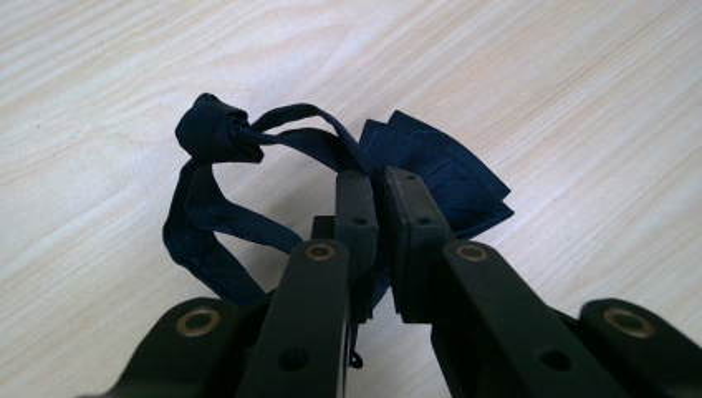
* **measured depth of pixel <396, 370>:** 0.163 m.
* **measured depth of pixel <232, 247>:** 0.162 m.
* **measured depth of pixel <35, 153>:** 0.158 m.
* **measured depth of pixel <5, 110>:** 0.159 m.
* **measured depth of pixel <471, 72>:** 0.186 m.
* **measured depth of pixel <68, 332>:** 0.150 m.
